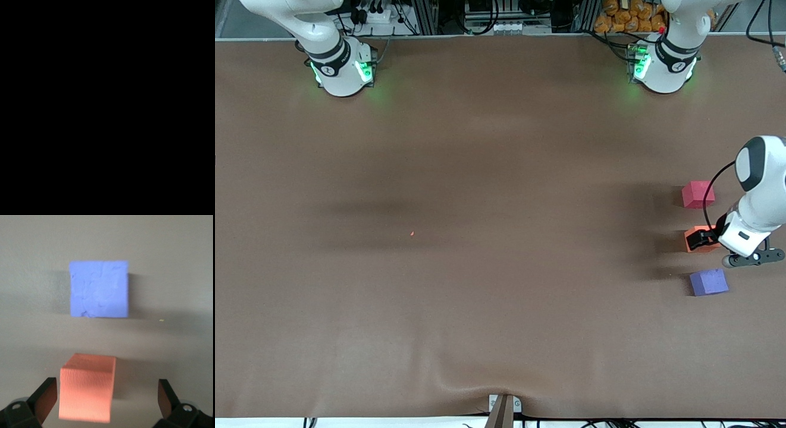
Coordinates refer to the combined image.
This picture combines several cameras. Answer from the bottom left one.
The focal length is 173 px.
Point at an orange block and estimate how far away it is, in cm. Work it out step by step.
Location: (87, 393)
Opposite edges: (59, 385), (113, 390)
Apparent span = sqrt((113 - 59)^2 + (390 - 385)^2) = 54 px
Real span: about 6.0 cm
Depth = focal length * real span / apparent span = 173 * 6.0 / 54 = 19.2 cm
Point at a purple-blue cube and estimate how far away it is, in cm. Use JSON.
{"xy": [100, 289], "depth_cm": 18.3}
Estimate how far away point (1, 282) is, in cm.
23.6
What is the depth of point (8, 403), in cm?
25.9
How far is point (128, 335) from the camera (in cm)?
24.5
